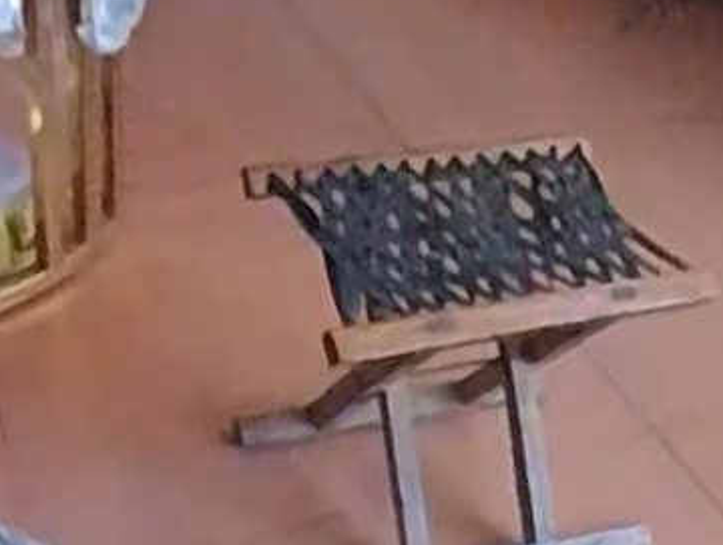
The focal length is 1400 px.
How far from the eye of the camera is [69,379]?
54.49 inches

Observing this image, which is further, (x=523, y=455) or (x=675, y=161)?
(x=675, y=161)

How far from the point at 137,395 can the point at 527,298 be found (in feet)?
1.534

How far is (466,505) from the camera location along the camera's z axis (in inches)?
48.91

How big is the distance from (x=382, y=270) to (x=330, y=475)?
0.262m

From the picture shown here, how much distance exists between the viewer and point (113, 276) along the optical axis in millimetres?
1441

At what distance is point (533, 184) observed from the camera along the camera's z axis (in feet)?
4.006

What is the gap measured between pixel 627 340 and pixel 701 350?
14.5 centimetres

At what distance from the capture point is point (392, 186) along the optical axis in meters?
1.183

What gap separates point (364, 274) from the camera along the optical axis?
108.6cm

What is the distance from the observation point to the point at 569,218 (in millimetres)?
1167

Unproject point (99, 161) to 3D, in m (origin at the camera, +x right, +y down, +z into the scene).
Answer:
(-0.283, -0.119, 1.540)

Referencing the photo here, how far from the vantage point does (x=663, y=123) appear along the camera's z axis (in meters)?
2.138

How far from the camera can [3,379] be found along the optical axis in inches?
54.94

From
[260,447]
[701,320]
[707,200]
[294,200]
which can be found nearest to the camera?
[294,200]

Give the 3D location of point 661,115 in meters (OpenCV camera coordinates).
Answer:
(0.464, -0.242, 2.145)

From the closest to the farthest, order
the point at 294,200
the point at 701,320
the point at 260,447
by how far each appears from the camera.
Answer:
the point at 294,200, the point at 260,447, the point at 701,320

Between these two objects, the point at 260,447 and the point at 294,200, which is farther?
the point at 260,447

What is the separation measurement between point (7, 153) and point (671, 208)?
3.185 feet

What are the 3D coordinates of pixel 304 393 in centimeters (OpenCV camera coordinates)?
(-5.3, 11.2, 130.8)

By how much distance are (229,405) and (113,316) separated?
0.164 m

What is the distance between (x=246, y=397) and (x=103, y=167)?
0.367 m

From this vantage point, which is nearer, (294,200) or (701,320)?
(294,200)
